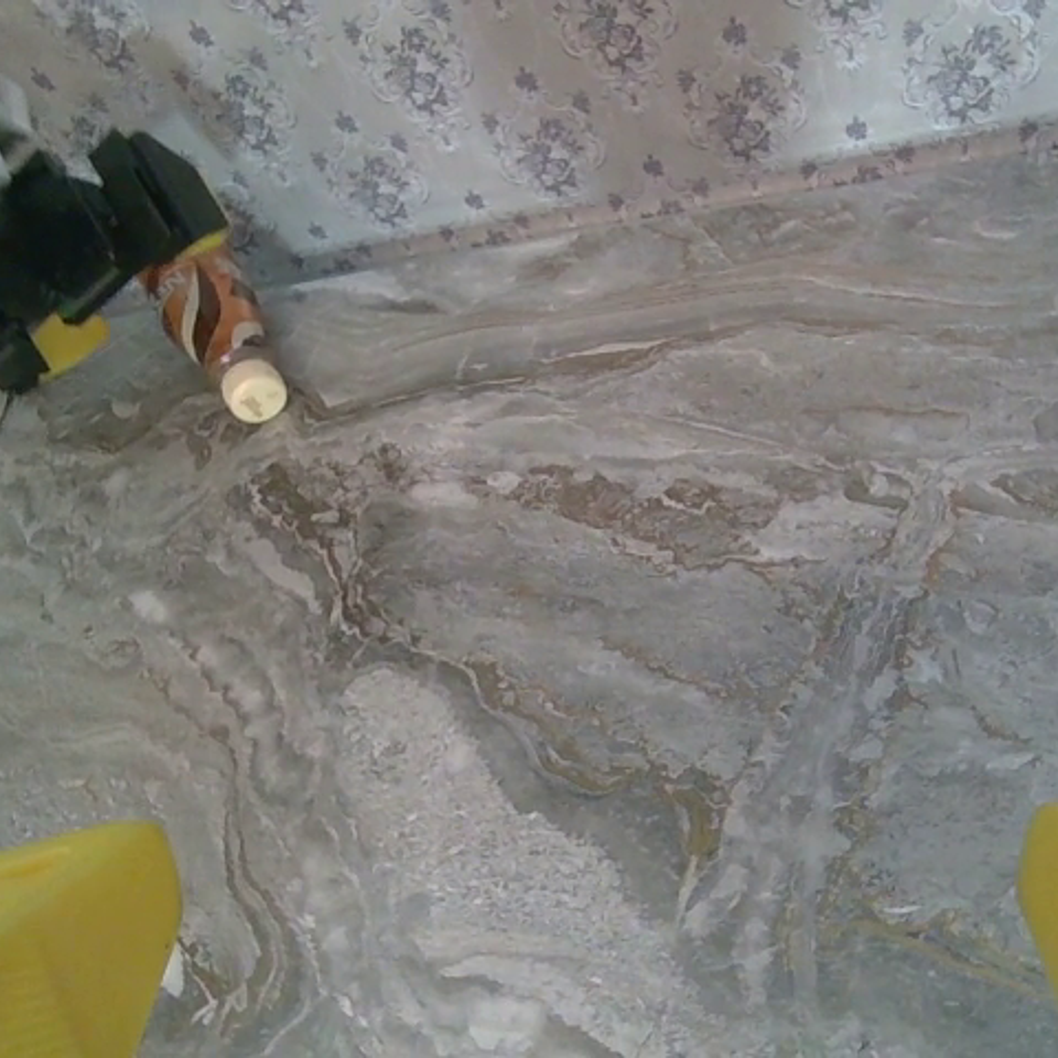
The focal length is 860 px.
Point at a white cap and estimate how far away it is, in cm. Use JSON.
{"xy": [256, 391], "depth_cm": 46.8}
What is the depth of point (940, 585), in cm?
31.0
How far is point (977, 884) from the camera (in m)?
0.249
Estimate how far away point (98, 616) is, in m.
0.426
